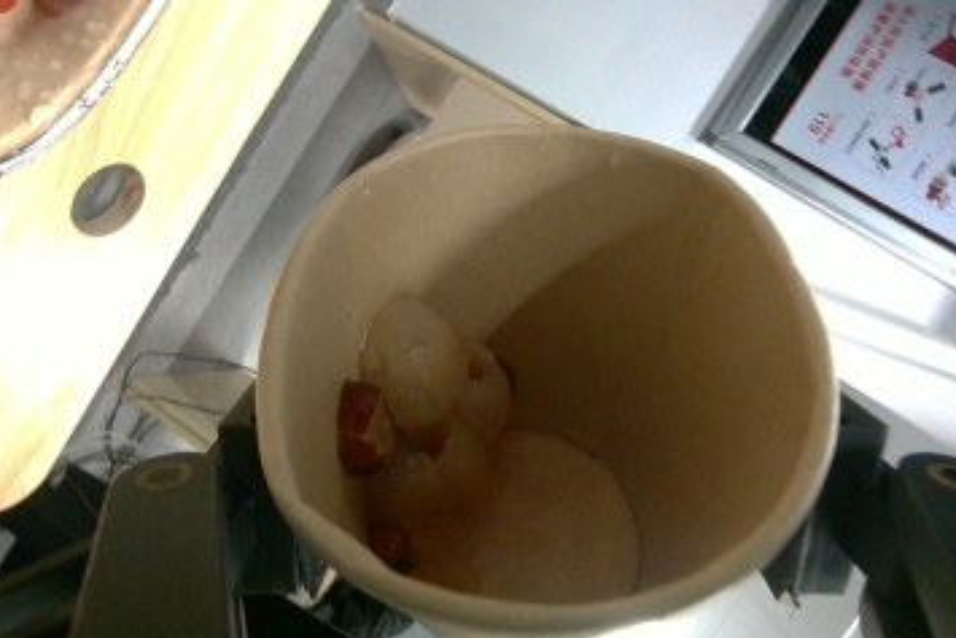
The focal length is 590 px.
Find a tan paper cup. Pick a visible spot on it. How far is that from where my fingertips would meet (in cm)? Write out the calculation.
Where the fingertips would meet: pixel (518, 357), depth ~ 11.2 cm
Tan paper cup: pixel (580, 240), depth ~ 11.8 cm
Ahead = object depth - fingertip depth = 11.8 - 11.2 = 0.6 cm
Right of the fingertips ~ 1.3 cm
Down from the fingertips ~ -2.3 cm
Distance = sqrt(ahead**2 + right**2 + down**2) = sqrt(0.6**2 + 1.3**2 + (-2.3)**2) = 2.7 cm
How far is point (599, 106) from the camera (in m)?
1.411
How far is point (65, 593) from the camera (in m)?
0.065
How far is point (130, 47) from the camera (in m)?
0.155
